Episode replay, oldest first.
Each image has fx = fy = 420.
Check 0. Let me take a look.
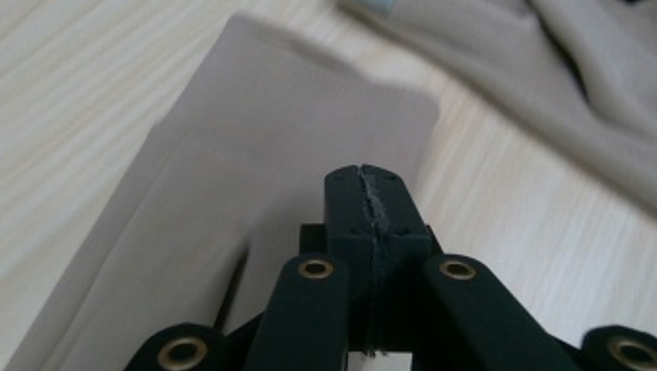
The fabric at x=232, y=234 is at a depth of 5 in.
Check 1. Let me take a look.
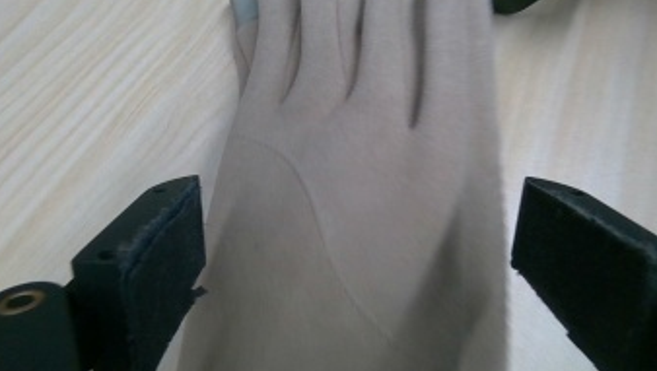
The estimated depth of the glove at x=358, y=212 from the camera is 6 in.
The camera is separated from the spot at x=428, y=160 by 6 in.
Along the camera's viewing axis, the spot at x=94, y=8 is 7 in out.
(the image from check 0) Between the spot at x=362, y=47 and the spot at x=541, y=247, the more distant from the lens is the spot at x=362, y=47.
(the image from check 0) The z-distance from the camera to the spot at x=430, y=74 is 7 in.
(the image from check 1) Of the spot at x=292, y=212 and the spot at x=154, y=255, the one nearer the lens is the spot at x=154, y=255.
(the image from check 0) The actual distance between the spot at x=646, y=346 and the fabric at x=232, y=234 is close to 4 in.
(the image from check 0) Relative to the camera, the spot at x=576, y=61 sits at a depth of 6 in.
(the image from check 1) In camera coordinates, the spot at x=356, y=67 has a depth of 7 in.
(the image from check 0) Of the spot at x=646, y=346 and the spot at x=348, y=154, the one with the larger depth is the spot at x=348, y=154.
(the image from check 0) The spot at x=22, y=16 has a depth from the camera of 6 in.
